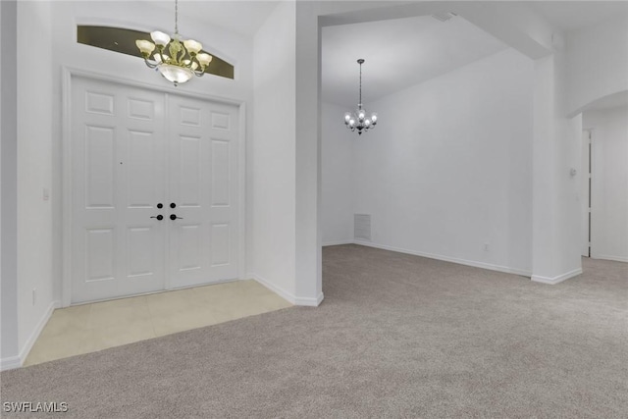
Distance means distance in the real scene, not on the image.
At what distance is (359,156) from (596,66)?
14.6 ft

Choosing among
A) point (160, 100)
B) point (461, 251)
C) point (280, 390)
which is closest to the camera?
point (280, 390)

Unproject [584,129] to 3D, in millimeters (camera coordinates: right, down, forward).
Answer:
(5493, -1635, 6023)

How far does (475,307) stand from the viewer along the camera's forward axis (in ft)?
10.1

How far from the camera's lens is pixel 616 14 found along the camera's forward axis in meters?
3.65

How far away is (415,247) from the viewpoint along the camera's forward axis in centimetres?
614

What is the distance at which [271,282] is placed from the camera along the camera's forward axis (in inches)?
147

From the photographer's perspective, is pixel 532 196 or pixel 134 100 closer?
pixel 134 100

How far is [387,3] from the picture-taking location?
2.92m

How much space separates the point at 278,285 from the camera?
3.56 meters

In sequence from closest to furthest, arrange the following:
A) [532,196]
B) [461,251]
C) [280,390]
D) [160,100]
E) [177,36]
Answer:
[280,390] → [177,36] → [160,100] → [532,196] → [461,251]

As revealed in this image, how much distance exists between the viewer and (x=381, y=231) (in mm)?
6977

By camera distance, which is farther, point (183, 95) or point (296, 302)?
point (183, 95)

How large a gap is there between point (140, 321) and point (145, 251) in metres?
1.04

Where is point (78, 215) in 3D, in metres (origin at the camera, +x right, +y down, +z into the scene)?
(-2.52, 0.06, 3.17)

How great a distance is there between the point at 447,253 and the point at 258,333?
4228mm

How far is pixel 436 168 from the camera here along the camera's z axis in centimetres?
575

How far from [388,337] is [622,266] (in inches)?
211

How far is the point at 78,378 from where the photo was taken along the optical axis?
185cm

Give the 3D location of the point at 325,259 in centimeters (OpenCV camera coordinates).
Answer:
(21, 95, 562)

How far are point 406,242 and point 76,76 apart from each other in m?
5.92

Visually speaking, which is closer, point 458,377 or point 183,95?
point 458,377

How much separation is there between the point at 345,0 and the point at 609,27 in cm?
352
